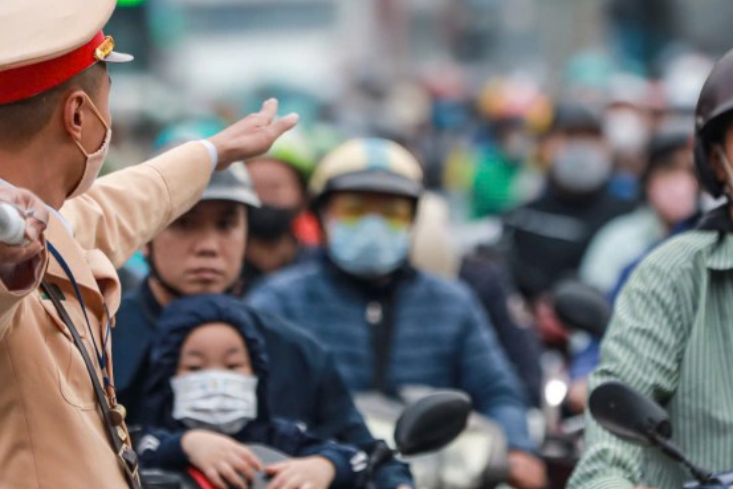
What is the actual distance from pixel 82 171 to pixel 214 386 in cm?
267

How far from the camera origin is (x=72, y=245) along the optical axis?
8.09 meters

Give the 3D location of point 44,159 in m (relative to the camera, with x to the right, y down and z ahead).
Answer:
(-0.53, -0.14, 7.81)

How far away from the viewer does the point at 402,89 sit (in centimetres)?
6042

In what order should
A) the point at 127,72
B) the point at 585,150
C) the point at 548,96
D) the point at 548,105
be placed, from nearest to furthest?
1. the point at 585,150
2. the point at 548,105
3. the point at 548,96
4. the point at 127,72

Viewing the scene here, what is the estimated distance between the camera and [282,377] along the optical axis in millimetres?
11373

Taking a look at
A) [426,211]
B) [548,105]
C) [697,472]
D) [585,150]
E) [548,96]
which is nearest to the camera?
[697,472]

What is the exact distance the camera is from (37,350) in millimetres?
7722

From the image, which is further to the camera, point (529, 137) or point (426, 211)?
point (529, 137)

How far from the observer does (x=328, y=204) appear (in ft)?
46.7

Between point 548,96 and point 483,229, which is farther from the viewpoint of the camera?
point 548,96

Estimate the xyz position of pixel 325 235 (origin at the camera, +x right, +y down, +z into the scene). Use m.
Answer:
(-0.13, -0.03, 14.32)

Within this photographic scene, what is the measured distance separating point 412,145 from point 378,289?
44.1 feet

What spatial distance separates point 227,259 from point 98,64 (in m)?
4.13

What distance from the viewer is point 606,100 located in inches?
1246

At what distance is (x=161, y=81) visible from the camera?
76897 mm

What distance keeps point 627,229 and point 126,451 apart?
11.7 meters

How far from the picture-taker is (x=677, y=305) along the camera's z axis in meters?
10.7

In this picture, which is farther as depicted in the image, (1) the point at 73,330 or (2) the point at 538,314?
(2) the point at 538,314

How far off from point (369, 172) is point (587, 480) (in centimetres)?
401

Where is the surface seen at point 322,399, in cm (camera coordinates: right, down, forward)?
(-11, 38, 1149)

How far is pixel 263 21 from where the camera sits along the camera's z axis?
69.3 m

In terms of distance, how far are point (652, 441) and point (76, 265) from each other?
181 cm
